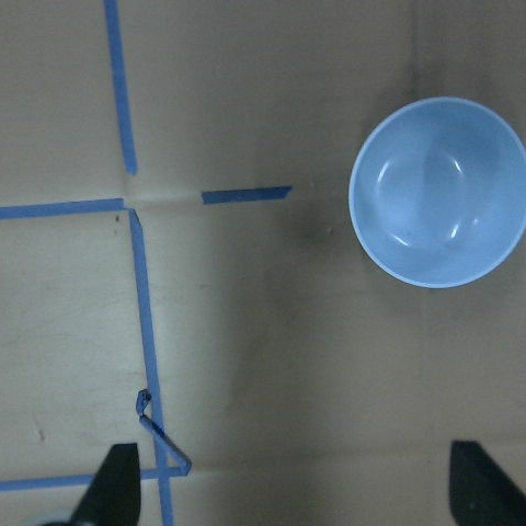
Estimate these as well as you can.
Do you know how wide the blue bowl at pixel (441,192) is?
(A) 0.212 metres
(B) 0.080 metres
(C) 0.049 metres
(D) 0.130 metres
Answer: D
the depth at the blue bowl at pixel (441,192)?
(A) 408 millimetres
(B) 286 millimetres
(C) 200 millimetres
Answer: A
